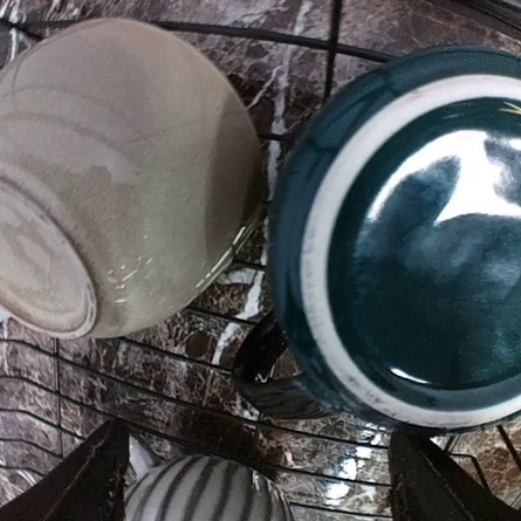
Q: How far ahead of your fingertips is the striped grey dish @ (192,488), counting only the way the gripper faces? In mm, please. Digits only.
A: 28
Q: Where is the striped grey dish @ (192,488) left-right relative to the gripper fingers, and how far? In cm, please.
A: 3.0 left
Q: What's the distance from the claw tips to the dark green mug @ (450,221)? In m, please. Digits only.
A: 0.070
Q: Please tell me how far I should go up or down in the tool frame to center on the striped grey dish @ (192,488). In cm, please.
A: 7.8 down
